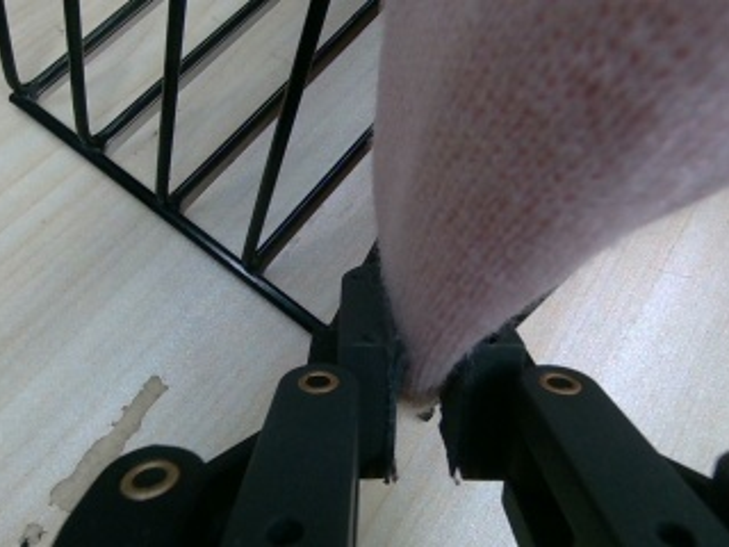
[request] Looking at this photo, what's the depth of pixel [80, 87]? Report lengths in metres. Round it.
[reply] About 0.14 m.
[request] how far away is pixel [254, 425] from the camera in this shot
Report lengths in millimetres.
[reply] About 136 mm.
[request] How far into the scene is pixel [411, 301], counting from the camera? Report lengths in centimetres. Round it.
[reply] About 8 cm.
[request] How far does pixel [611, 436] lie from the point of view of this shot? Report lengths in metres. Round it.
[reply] About 0.06 m.
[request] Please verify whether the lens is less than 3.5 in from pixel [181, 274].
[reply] No.
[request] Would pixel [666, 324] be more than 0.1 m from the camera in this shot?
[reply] Yes.
